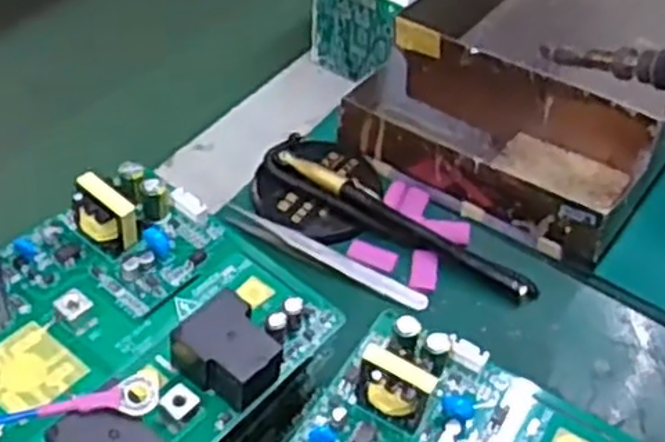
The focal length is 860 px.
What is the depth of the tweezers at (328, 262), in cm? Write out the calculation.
Edges: (223, 207), (428, 307)
True size across the line of sight ≈ 11.5 cm
Size in the image = √((428 − 223)² + (307 − 207)²) = 228 px
Depth = focal length × true size / size in the image = 860 × 11.5 / 228 = 43.4 cm
